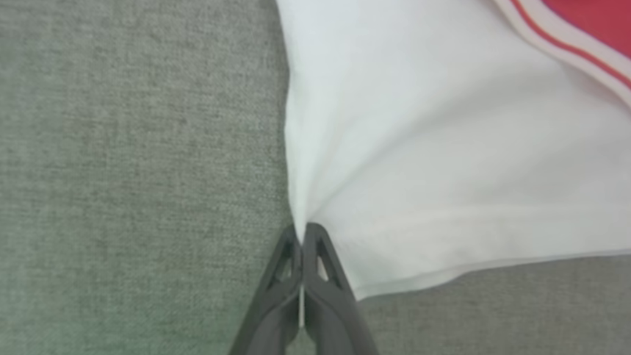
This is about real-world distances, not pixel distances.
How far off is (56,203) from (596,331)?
191 mm

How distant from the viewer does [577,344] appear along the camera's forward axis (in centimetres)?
13.1

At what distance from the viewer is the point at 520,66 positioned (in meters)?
0.126

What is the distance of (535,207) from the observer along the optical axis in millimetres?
127

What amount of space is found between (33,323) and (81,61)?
0.229 feet

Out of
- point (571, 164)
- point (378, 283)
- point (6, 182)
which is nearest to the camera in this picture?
point (6, 182)

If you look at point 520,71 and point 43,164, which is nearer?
point 43,164

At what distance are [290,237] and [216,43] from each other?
5.9cm

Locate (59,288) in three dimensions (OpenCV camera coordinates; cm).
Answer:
(-6.6, 2.8, 8.4)

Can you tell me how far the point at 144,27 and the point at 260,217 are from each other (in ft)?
0.201

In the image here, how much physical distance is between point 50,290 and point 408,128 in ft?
0.362

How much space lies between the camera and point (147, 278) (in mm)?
91

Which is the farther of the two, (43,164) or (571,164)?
(571,164)

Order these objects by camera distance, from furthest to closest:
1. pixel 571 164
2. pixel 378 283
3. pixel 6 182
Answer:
pixel 571 164 → pixel 378 283 → pixel 6 182

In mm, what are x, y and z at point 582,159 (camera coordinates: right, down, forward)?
(95, -6, 131)

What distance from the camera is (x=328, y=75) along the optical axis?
0.108 m

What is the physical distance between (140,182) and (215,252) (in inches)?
1.08

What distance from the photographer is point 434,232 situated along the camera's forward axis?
0.115 m

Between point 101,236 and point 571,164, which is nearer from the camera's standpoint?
point 101,236

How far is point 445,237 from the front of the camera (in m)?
0.116

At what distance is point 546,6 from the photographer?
0.132 metres

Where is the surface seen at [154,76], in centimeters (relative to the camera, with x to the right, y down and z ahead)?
(-4.4, -2.7, 9.9)

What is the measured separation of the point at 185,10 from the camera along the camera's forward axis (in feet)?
0.344
